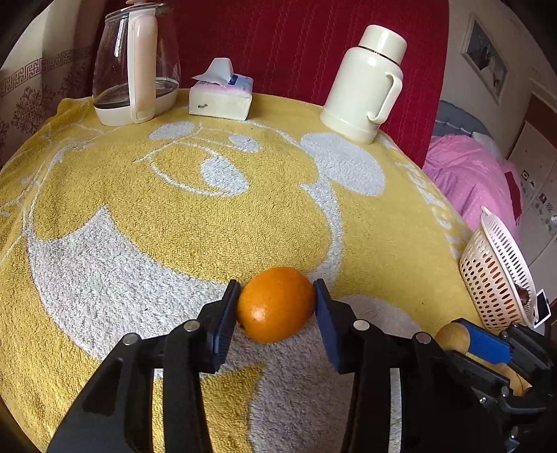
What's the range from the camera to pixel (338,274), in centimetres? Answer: 15.6
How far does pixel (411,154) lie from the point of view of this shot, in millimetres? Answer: 974
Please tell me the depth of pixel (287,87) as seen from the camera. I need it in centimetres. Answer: 70.5
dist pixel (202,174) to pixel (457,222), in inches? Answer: 15.9
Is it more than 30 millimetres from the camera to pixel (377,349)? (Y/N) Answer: Y
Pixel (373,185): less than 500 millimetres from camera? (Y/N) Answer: Y
